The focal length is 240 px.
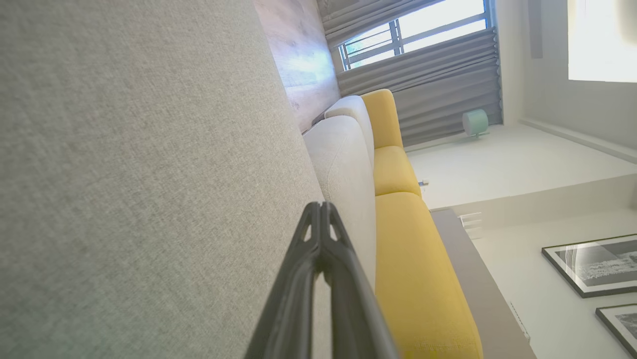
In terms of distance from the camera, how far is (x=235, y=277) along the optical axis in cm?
17.1

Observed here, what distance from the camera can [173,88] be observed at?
15.4 cm

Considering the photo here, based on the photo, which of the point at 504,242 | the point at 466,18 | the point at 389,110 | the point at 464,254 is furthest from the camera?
the point at 466,18

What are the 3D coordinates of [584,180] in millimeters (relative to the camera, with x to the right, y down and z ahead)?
(1951, -71, 1679)

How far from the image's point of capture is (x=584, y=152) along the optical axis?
2014 mm

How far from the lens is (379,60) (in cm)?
338.8

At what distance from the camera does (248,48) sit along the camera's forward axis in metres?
0.273

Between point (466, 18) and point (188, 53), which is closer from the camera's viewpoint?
point (188, 53)

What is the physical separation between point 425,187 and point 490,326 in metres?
1.487

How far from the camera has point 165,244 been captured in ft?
0.424

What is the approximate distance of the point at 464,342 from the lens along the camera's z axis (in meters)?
0.751

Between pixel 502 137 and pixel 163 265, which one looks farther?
pixel 502 137

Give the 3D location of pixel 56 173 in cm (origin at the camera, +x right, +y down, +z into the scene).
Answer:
(-10.5, -0.7, 9.3)

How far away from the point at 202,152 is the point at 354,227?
1.970 ft

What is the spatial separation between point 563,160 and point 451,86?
1.730 meters

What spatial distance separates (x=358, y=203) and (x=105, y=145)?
75.8 centimetres

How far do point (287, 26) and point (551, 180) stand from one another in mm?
2297

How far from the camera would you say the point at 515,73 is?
3002 millimetres

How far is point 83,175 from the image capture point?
10.1 cm

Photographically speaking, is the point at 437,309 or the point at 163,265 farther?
the point at 437,309

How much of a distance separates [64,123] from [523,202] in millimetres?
2388

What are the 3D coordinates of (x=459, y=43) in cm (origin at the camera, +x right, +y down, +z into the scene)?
(181.4, -189.1, 305.2)

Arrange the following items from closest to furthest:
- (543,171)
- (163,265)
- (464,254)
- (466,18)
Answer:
(163,265) < (464,254) < (543,171) < (466,18)
